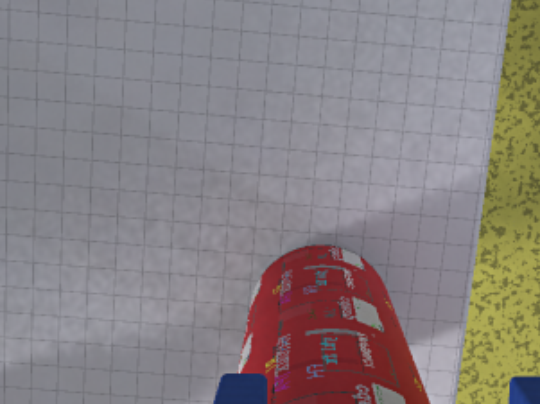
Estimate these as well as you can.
Tell me the gap between the fingertips and the point at (196, 128). Report lengths in centimetres. Leave out the unit.
Answer: 13.8
What's the move from fingertips to the point at (194, 45), per gripper axis (centimetres)?
Answer: 5.7 left, 7.2 up, 11.8 forward
How much must you move, and which ways, to put your fingers on the point at (248, 232) (centimetres)?
Answer: 3.9 left, 0.3 up, 12.0 forward
